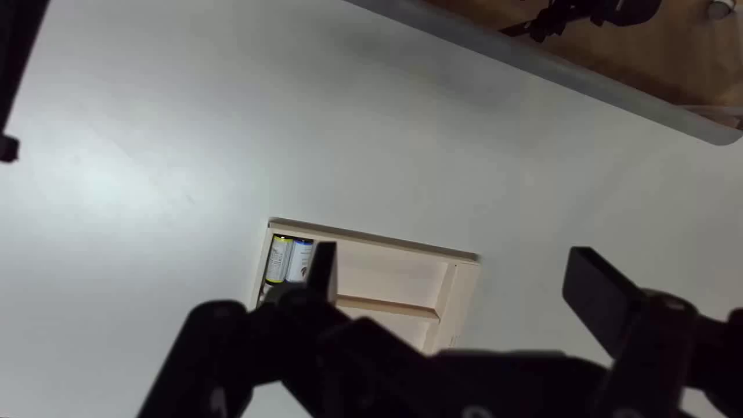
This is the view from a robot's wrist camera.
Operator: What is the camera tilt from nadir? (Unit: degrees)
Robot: 21 deg
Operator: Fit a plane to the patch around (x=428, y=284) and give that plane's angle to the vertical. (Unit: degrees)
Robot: 89 deg
